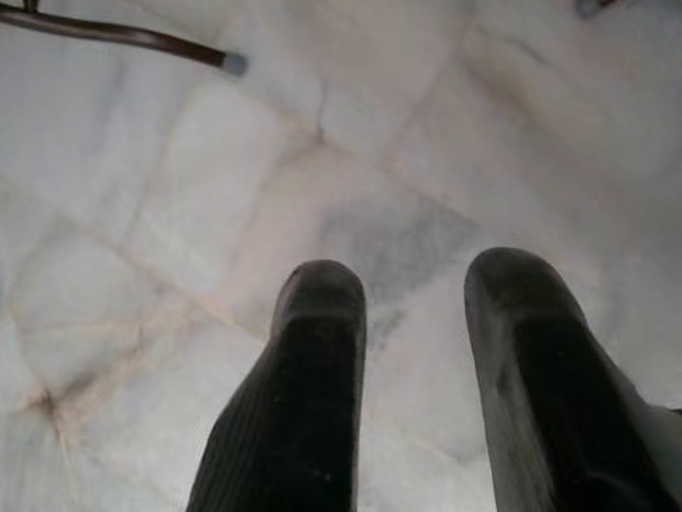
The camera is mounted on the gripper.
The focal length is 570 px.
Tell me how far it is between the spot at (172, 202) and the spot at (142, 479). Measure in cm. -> 34.7
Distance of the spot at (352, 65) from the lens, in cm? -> 71.4
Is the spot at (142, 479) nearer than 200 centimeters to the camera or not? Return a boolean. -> True
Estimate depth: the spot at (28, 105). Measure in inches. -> 33.5
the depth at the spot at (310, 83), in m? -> 0.726
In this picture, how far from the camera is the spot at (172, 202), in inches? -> 30.0
